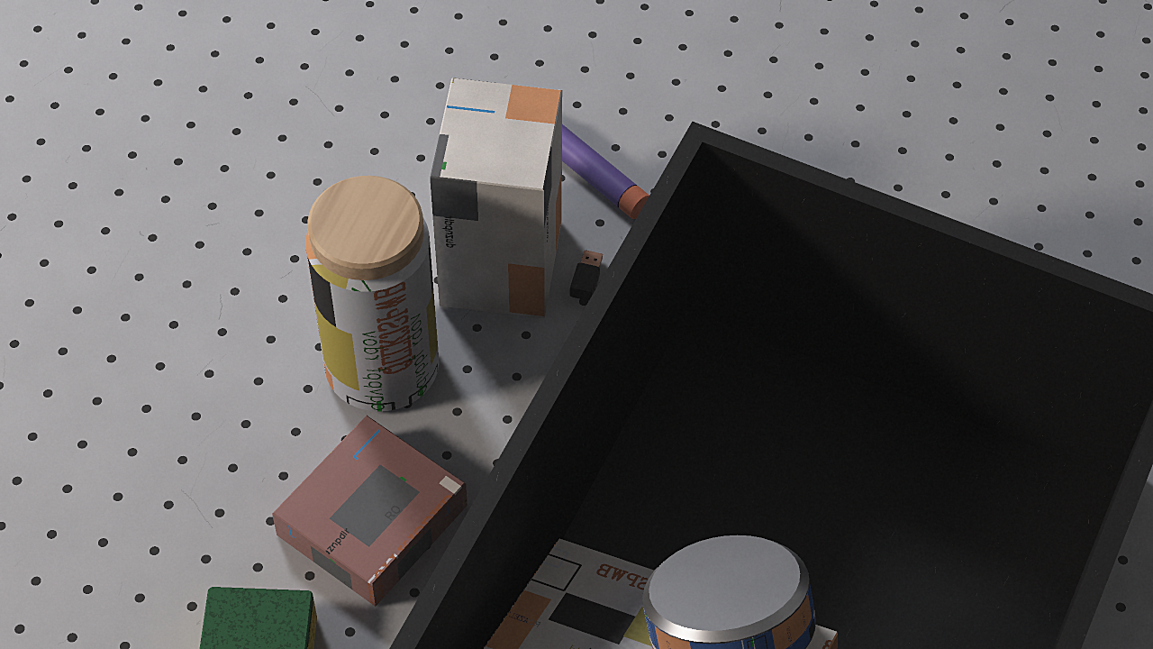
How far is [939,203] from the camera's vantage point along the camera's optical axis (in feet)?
4.778

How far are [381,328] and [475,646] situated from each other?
0.633 feet

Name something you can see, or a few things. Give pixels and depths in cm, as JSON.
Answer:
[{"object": "box", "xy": [497, 196], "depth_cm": 130.6}, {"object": "jar", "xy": [373, 292], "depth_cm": 125.5}]

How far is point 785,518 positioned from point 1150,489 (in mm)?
218

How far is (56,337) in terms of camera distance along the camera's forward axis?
54.88 inches

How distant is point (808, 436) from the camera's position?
1356 mm

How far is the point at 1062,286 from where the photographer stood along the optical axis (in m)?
1.223

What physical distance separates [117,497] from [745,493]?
367mm

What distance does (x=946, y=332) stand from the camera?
4.276ft

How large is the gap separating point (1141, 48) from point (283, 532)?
2.181 ft

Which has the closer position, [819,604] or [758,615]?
[758,615]

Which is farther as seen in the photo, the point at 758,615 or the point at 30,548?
the point at 30,548

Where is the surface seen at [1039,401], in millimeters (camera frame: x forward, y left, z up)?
(1316, -267, -44)

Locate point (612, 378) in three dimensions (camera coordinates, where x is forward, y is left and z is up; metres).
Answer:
(1.281, -0.021, -0.030)

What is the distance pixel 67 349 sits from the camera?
138.9 cm

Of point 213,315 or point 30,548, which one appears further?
point 213,315

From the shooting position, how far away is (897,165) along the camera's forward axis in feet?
4.832

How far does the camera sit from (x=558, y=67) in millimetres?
1516
